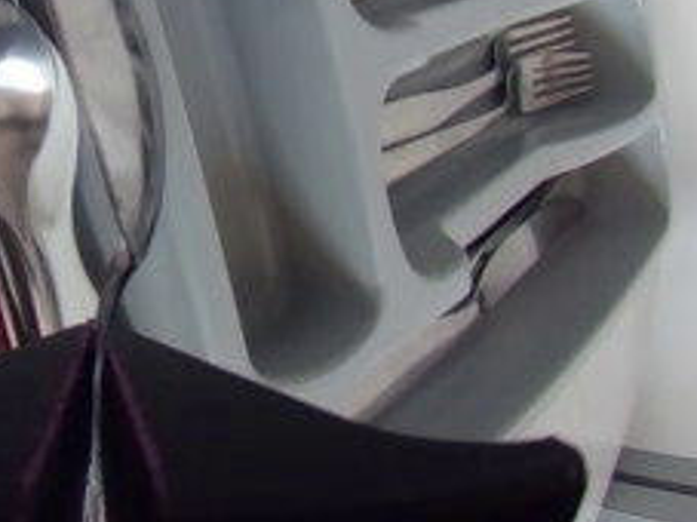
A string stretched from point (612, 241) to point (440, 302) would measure 18cm.
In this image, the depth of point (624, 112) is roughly 30cm.
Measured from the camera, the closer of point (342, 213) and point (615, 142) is point (342, 213).
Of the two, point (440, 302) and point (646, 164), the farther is point (646, 164).
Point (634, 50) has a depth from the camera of 32cm.
